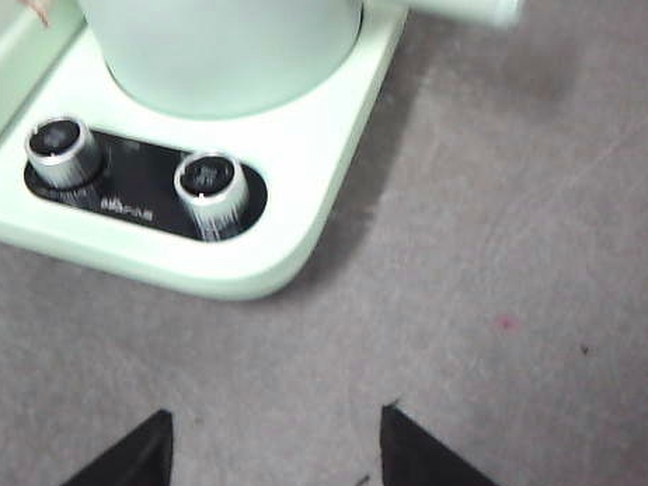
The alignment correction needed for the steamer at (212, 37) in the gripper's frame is 1.1 inches left and 2.8 inches up.
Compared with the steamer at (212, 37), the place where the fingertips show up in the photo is lower.
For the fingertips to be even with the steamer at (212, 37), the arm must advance 8.3 inches.
